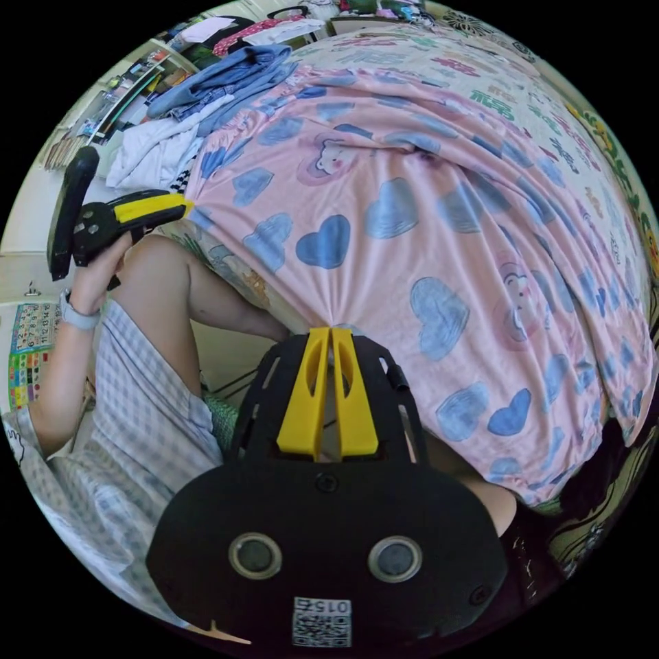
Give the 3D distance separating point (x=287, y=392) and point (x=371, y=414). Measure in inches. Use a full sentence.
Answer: The Euclidean distance from point (x=287, y=392) to point (x=371, y=414) measures 1.4 in.
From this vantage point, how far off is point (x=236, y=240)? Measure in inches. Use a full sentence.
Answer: Point (x=236, y=240) appears at a camera distance of 6.3 in.
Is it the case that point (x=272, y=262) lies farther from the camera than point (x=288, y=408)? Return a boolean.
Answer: True
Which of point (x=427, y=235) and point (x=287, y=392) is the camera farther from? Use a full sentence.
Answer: Between point (x=287, y=392) and point (x=427, y=235), the one that lies farther from the camera is point (x=427, y=235).
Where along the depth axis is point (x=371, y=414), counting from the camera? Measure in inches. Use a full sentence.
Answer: From the look of it, point (x=371, y=414) is 2.7 in from the camera.
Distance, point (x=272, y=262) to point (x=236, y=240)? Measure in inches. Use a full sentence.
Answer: The distance from point (x=272, y=262) to point (x=236, y=240) is 2.0 in.
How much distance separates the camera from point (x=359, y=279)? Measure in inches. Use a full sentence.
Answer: Point (x=359, y=279) appears at a camera distance of 5.6 in.
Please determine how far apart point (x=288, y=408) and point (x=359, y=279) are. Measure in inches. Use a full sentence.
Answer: The distance separating point (x=288, y=408) and point (x=359, y=279) is roughly 4.3 in.
